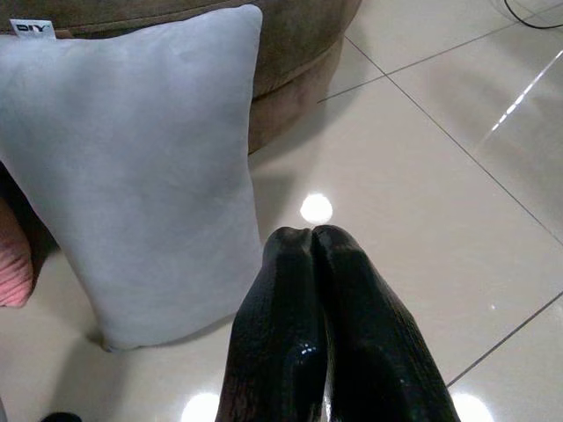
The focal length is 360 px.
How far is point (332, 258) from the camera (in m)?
0.07
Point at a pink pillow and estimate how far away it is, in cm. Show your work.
Position in the image: (16, 268)
Edges: (16, 220), (16, 307)
Apparent size = 307 - 220 = 87 px
Actual size ≈ 13.2 cm
Depth = focal length · actual size / apparent size = 360 · 13.2 / 87 = 54.6 cm
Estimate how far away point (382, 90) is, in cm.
82.1
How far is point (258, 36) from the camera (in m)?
0.34
